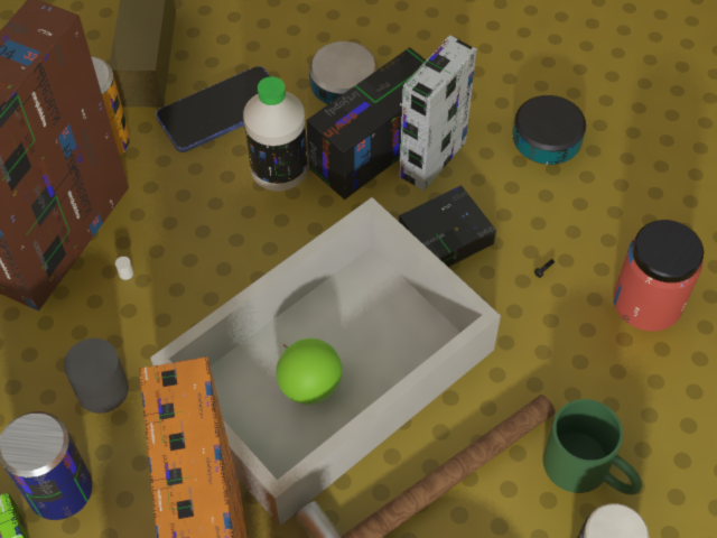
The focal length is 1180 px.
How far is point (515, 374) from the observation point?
4.168 feet

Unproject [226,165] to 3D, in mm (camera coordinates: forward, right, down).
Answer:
(1421, -158, -124)

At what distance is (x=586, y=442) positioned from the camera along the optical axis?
122.4 cm

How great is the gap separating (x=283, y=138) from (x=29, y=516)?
1.583 ft

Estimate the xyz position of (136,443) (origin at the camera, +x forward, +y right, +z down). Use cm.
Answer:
(123.1, -23.1, 18.1)

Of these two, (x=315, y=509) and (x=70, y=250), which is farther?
(x=70, y=250)

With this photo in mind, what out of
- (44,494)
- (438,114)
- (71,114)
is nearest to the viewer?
(44,494)

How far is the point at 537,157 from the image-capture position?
4.620 ft

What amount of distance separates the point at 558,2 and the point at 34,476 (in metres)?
0.912

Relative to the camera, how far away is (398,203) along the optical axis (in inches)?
54.73

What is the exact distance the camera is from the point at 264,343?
1.289 metres

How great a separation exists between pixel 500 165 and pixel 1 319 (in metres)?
0.602

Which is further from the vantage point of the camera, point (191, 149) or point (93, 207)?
point (191, 149)

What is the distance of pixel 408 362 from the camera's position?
4.185 feet

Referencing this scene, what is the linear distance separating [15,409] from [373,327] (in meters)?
0.391

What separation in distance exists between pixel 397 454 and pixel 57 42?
532 mm

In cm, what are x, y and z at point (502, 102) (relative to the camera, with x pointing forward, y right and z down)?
(147.1, 17.9, -20.6)

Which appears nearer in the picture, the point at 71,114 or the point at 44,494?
the point at 44,494

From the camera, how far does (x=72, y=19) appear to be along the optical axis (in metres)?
1.155

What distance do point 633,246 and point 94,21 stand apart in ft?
2.512

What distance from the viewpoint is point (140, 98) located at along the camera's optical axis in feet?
4.773

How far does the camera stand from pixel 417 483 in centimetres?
118.3

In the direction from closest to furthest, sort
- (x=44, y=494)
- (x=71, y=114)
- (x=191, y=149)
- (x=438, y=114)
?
(x=44, y=494)
(x=71, y=114)
(x=438, y=114)
(x=191, y=149)
